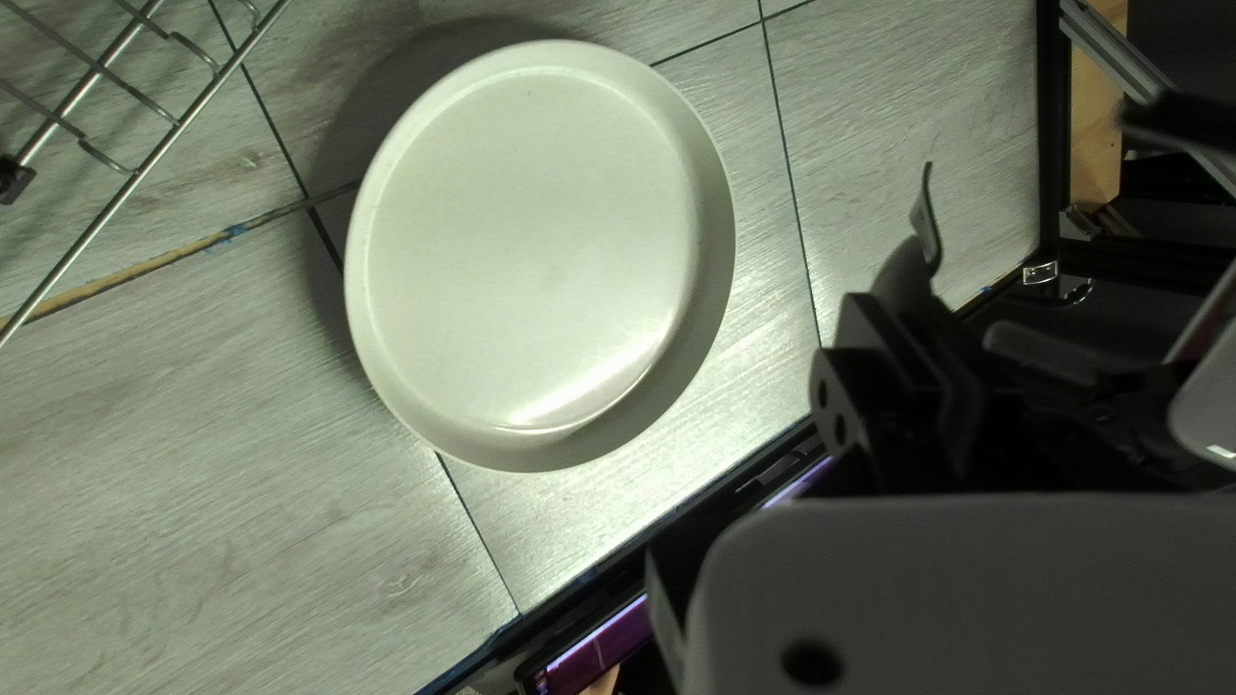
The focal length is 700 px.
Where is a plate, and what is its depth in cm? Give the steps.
Position in the image: (538, 261)
Endpoints: (497, 467), (582, 42)
Apparent size = sqrt((582 - 497)**2 + (467 - 42)**2) = 433 px
Physical size ~ 25.0 cm
Distance from the camera = focal length * physical size / apparent size = 700 * 25.0 / 433 = 40.4 cm
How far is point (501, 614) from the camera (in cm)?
47.5
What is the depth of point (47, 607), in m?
0.330
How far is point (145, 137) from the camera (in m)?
0.303
